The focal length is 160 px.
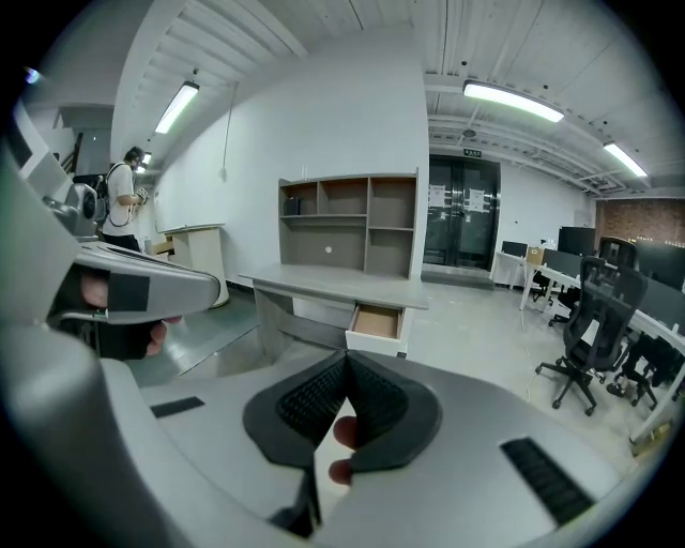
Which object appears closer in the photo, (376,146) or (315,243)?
(376,146)

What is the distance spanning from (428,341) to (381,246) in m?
1.009

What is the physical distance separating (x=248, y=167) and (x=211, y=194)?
0.727 meters

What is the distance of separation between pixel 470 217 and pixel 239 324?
416.2 cm

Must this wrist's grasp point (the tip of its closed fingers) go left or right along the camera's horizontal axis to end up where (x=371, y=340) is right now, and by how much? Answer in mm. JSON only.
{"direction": "right", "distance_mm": 96}

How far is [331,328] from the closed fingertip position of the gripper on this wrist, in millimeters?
1009

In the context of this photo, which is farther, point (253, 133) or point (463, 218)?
point (463, 218)

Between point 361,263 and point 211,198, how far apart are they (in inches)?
74.32

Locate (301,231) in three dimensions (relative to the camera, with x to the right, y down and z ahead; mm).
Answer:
(-325, -299, 1123)

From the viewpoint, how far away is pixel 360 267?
1051 mm

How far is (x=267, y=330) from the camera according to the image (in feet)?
3.236

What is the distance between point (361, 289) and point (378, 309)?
13.1 cm

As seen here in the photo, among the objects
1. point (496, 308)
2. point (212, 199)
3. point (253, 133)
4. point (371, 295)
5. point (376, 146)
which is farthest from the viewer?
point (496, 308)

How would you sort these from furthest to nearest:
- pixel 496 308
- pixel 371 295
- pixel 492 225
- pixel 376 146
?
pixel 492 225
pixel 496 308
pixel 376 146
pixel 371 295

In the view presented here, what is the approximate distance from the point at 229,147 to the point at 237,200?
64.0 cm

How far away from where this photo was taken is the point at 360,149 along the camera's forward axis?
86.8cm

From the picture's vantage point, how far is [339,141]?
89.2 centimetres

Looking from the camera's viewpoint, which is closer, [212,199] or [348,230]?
[348,230]

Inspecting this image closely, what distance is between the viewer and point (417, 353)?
1.187m

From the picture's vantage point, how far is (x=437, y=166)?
2.801 meters

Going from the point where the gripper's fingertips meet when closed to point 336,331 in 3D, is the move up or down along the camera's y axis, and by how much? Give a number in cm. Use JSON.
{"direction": "down", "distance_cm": 33.2}

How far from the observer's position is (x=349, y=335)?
565mm

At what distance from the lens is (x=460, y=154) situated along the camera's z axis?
230.7 centimetres

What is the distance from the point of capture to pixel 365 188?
2.978 ft

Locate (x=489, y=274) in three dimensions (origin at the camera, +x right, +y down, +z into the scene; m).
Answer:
(3.109, 0.027, 2.859)

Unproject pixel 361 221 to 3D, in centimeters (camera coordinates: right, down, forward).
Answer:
(9.0, -31.9, 96.0)

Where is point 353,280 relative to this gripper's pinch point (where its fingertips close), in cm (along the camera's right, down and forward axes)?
(4.3, -1.5, 69.7)
